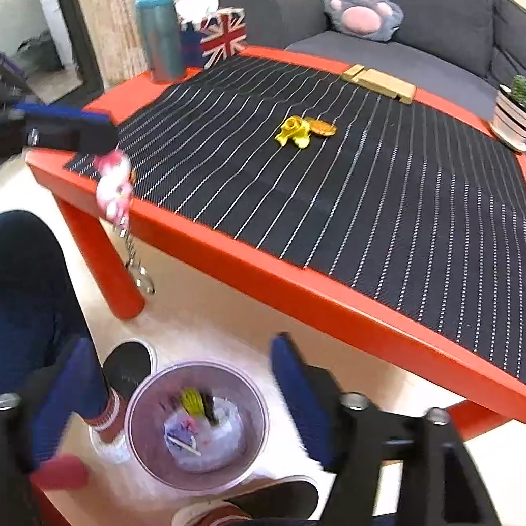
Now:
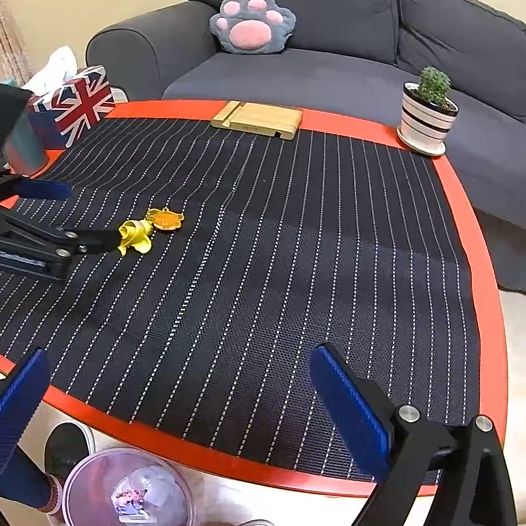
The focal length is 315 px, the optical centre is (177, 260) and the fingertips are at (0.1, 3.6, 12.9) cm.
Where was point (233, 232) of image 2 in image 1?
[374, 150]
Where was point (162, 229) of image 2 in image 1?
[317, 133]
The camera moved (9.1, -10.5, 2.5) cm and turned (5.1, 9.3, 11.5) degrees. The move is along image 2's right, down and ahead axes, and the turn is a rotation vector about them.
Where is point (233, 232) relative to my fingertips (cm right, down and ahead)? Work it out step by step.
In image 1: (374, 150)
Lens distortion: too large to triangulate
Depth by eye ~ 30.6 cm
Right of the camera = (x - centre x) * depth / focal length = (233 - 177) * 30.6 / 315 = 5.4 cm
Down from the camera = (y - centre y) * depth / focal length = (232 - 260) * 30.6 / 315 = -2.7 cm
From the fingertips = (right, down, depth) - fingertips = (5.4, -2.7, 30.6) - (0.1, 3.6, 12.9) = (5.3, -6.3, 17.7) cm
Between the fingers? no
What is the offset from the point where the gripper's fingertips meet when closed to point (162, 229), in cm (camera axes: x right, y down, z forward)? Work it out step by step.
In image 1: (317, 133)
Lens distortion: too large to triangulate
Depth by eye ~ 31.2 cm
Right of the camera = (x - centre x) * depth / focal length = (162 - 177) * 31.2 / 315 = -1.5 cm
Down from the camera = (y - centre y) * depth / focal length = (229 - 260) * 31.2 / 315 = -3.1 cm
From the fingertips = (right, down, depth) - fingertips = (-1.5, -3.1, 31.2) - (0.1, 3.6, 12.9) = (-1.6, -6.7, 18.3) cm
Between the fingers? no
